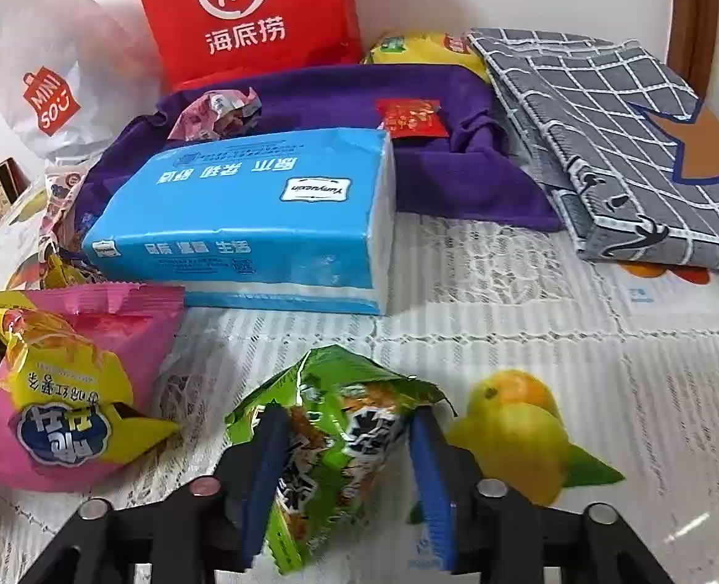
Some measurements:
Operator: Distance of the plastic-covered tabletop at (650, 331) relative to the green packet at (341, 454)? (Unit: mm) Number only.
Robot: 166
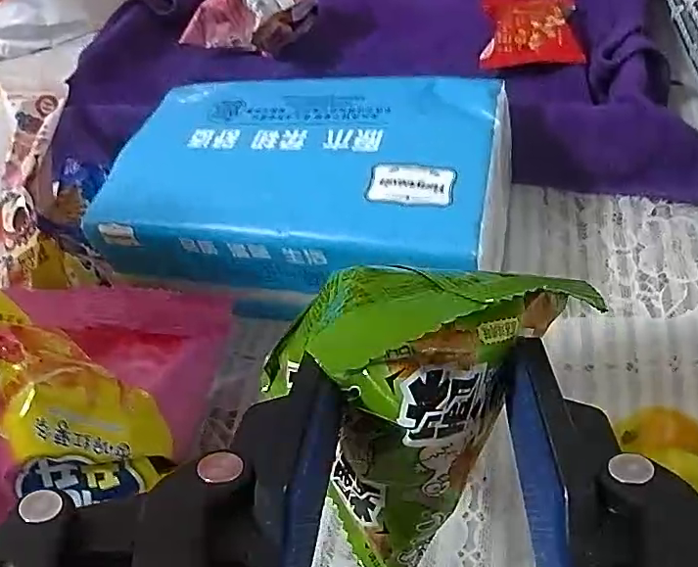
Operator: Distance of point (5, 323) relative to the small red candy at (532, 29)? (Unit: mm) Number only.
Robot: 282
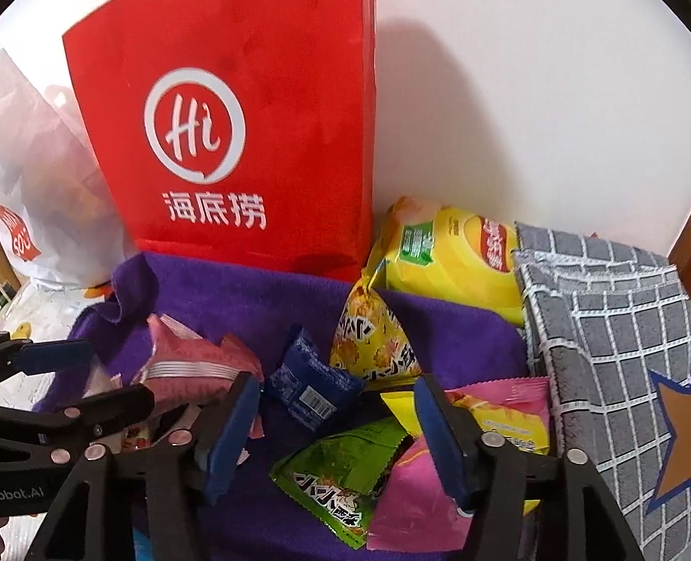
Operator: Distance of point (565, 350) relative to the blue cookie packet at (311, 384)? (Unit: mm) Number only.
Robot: 165
